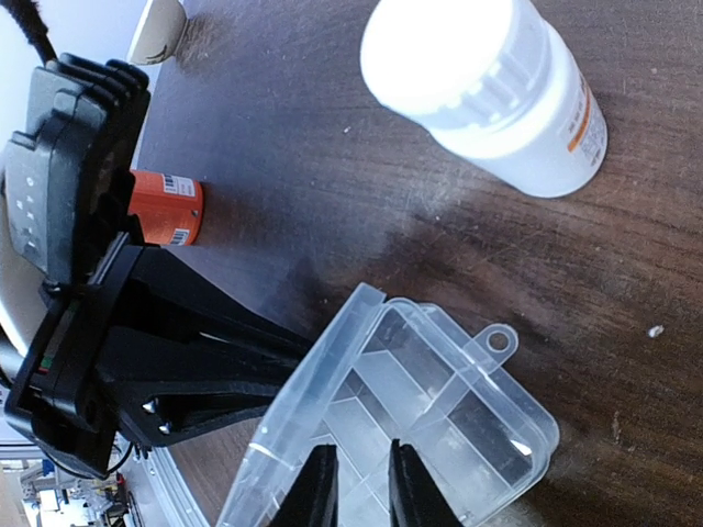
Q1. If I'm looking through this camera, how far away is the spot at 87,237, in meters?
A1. Approximately 0.077m.

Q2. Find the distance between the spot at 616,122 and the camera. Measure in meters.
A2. About 0.074m.

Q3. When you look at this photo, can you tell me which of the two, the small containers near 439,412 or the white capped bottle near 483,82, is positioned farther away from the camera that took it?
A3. The small containers is more distant.

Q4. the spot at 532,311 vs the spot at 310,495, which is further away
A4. I think the spot at 532,311.

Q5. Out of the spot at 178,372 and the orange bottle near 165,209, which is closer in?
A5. The spot at 178,372 is closest.

